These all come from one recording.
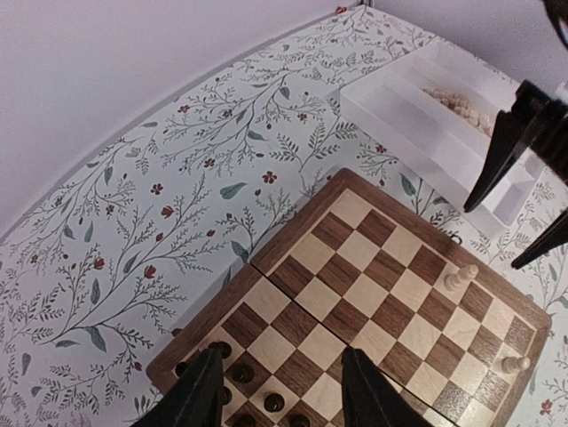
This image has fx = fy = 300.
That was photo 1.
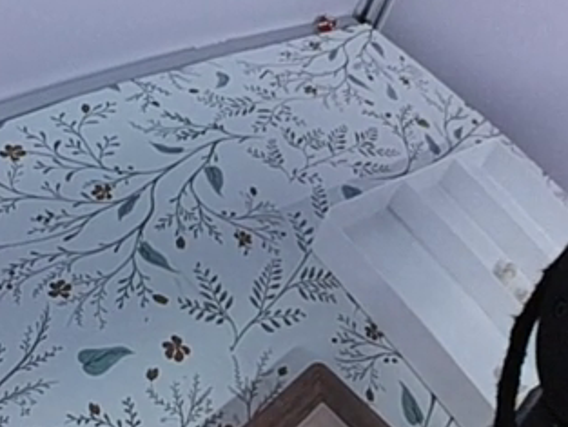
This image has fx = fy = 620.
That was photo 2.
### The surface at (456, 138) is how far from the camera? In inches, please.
Estimated at 25.4 in.

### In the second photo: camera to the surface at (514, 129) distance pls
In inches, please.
Roughly 29.1 in from the viewpoint.

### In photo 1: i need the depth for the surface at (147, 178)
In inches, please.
It's roughly 14.5 in from the lens.

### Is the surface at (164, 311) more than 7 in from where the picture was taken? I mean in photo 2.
yes

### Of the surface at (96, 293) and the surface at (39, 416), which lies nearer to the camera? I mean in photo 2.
The surface at (39, 416) sits closer.

